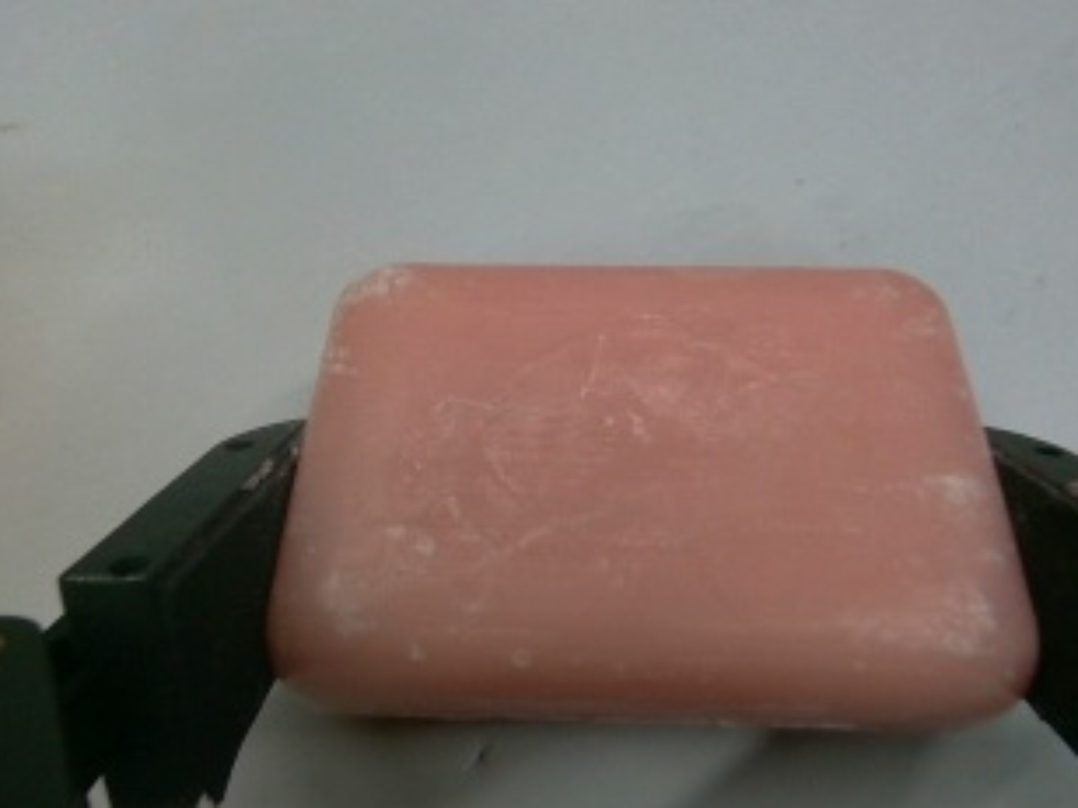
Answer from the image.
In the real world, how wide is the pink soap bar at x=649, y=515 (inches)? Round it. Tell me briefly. The pink soap bar at x=649, y=515 has a width of 2 inches.
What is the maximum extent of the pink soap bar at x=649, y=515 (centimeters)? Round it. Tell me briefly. Measured along its longest side, the pink soap bar at x=649, y=515 is about 7 centimeters.
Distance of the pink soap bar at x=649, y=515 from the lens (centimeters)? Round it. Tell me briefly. The pink soap bar at x=649, y=515 has a depth from the camera of 7 centimeters.
